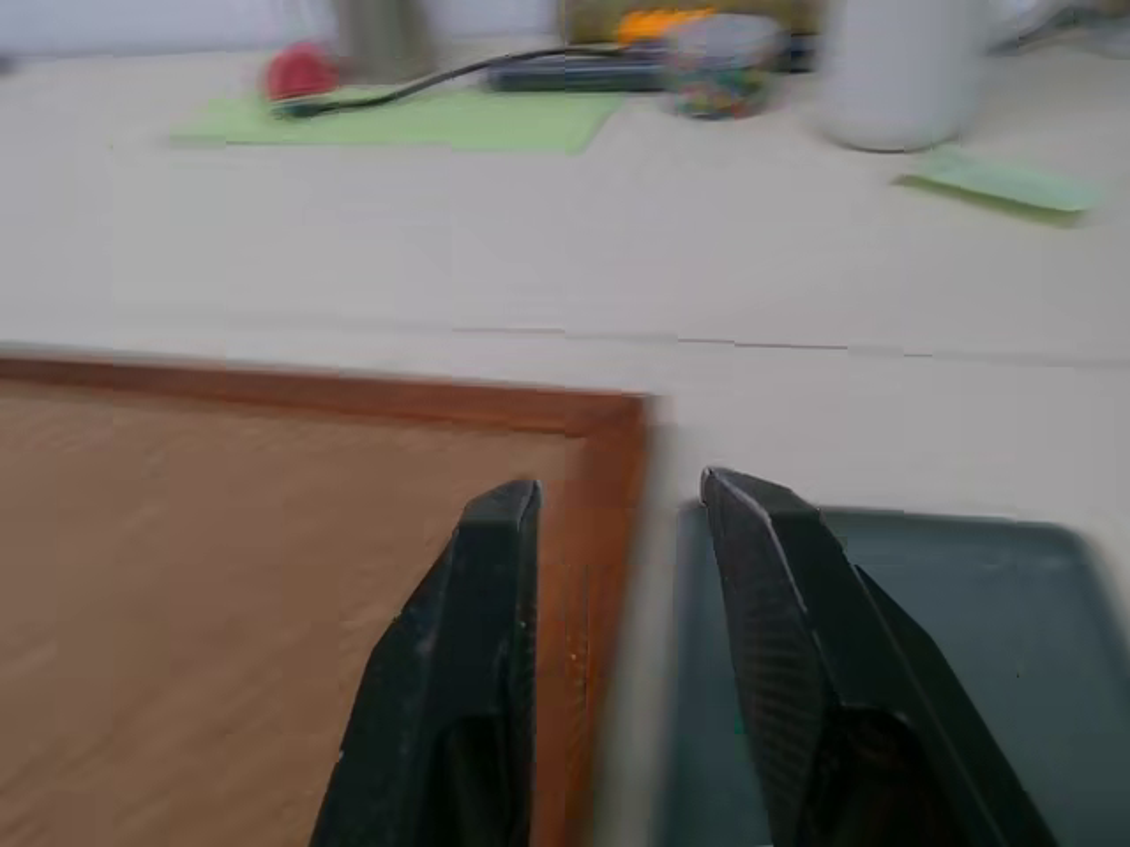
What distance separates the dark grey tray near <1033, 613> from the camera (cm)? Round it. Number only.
16
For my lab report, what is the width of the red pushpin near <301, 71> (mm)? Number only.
48
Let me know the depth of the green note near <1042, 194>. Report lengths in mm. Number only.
301
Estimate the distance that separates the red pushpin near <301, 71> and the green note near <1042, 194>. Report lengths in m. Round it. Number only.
0.46
